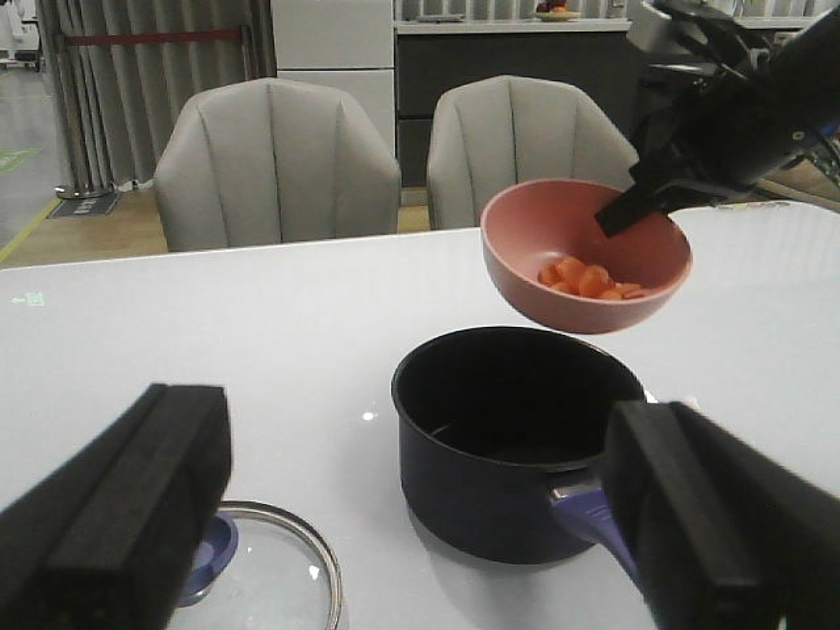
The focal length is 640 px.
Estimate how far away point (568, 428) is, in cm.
50.2
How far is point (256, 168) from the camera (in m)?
1.353
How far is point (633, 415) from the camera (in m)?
0.098
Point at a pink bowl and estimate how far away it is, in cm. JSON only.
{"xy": [538, 222], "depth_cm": 46.6}
